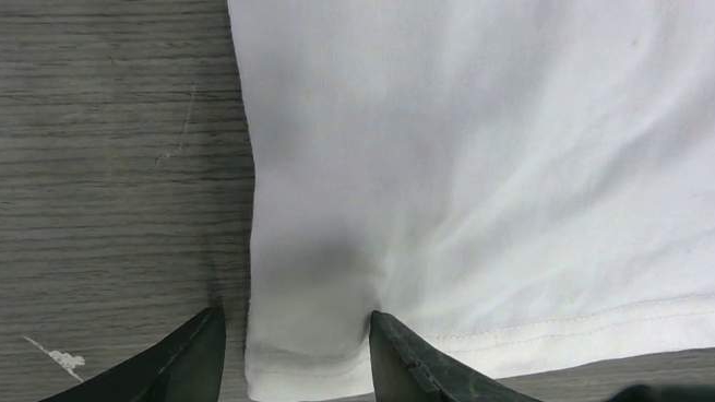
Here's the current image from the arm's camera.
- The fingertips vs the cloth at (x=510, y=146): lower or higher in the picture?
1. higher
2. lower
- 2.
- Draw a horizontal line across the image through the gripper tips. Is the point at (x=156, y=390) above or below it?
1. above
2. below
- 2.
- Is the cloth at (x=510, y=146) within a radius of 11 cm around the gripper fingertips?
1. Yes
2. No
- 1.
